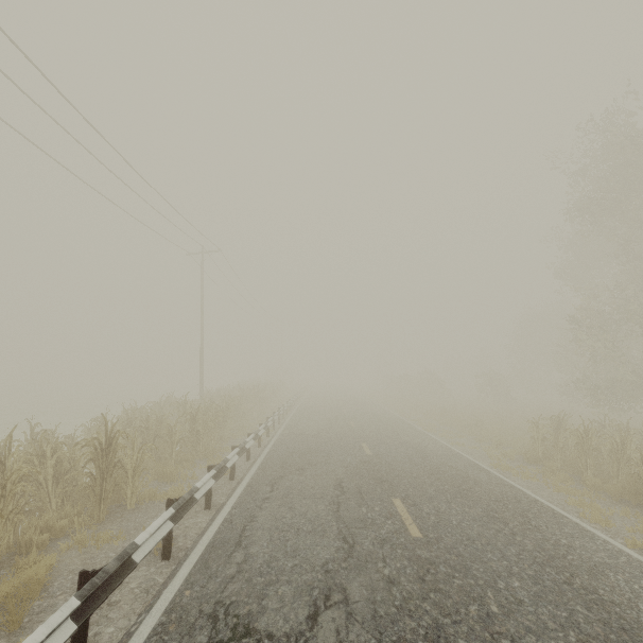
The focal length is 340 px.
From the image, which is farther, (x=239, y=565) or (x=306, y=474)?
(x=306, y=474)

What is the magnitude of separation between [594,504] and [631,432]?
5732mm

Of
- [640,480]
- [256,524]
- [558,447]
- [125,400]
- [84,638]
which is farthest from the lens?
[125,400]

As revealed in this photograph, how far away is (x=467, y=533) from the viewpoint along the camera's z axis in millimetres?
6137

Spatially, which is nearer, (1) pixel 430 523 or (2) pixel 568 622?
(2) pixel 568 622

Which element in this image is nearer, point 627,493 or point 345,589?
point 345,589

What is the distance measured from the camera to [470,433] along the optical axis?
56.4 ft

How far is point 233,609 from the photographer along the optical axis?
4070 mm

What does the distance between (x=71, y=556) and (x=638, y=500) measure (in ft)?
40.1

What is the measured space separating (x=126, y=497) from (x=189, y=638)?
467 cm

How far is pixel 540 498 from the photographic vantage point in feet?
27.6

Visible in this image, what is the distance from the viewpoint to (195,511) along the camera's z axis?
7241 mm

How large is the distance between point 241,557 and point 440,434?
13.5 meters

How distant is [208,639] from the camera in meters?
3.62

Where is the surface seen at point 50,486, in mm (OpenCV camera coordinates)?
(-5667, 3465, 7003)

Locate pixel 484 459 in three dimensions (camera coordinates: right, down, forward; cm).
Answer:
(597, 512, 1262)

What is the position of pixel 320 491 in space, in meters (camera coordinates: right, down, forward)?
(-0.02, 4.02, 8.00)

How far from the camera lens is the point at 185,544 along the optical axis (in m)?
5.85

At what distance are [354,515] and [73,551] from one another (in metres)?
4.91

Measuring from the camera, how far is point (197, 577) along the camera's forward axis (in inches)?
186

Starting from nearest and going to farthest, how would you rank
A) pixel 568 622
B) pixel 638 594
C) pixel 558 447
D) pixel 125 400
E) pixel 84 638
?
1. pixel 84 638
2. pixel 568 622
3. pixel 638 594
4. pixel 558 447
5. pixel 125 400
